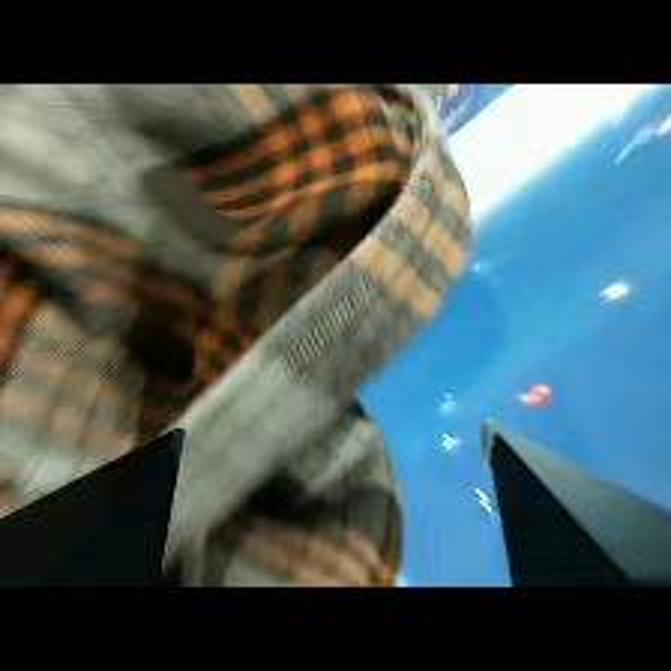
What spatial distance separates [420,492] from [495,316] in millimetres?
81

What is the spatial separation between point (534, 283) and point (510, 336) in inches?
0.97

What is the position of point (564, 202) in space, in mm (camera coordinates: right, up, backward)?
(105, 60, -301)

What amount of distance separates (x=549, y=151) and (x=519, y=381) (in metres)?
0.098

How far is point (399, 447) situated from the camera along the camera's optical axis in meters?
0.311

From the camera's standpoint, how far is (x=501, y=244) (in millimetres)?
307

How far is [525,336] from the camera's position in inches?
11.86

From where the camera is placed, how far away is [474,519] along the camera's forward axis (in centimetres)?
29.8

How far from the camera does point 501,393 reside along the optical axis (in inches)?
11.88

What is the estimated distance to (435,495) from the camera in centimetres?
30.2

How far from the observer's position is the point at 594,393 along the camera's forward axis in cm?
29.1

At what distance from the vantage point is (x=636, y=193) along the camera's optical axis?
0.292 meters

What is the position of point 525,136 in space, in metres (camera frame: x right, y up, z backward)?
(0.091, 0.090, -0.307)

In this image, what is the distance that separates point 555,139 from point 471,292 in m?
0.073

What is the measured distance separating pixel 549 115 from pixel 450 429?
0.459 feet

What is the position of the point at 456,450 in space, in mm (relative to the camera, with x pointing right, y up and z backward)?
(61, -44, -304)

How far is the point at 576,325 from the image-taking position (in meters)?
0.295

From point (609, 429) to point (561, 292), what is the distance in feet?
0.194
